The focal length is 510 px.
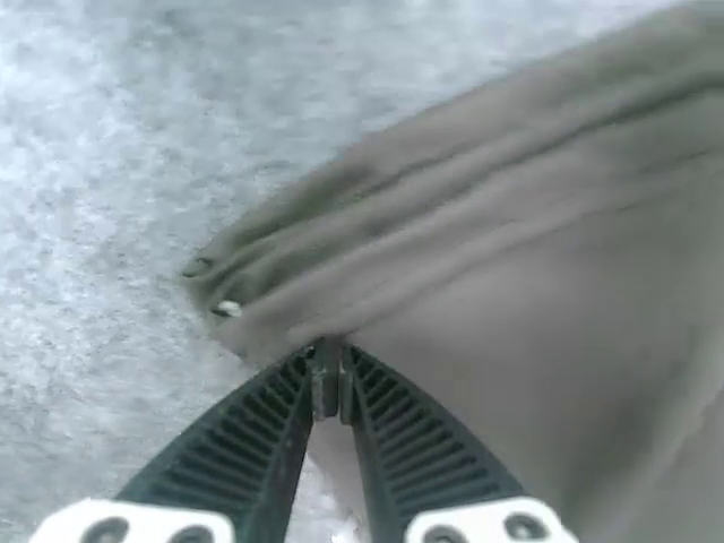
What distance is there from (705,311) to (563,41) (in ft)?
0.29

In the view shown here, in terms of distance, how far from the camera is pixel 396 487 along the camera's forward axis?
3.35 inches

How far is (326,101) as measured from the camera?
12.9 centimetres

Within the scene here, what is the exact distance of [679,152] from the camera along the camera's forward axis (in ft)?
0.44

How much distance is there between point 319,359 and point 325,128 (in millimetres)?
59

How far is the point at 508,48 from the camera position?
12.6 centimetres

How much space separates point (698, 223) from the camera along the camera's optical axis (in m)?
0.14

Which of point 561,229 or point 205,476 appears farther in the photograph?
point 561,229

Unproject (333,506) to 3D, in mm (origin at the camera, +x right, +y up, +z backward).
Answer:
(-13, -79, -173)

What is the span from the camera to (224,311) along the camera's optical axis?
13.9cm

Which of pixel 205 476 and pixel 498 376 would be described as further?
pixel 498 376

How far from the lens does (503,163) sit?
0.13 metres

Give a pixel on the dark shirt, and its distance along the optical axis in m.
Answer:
(509, 284), 0.143 m

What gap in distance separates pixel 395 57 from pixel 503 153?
0.04 m

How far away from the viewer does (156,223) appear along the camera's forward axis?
13.8 cm

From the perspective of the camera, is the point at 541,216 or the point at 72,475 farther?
the point at 72,475

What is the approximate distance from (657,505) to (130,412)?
172 millimetres

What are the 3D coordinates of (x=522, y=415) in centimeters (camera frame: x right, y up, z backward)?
(4.6, -4.4, -15.5)
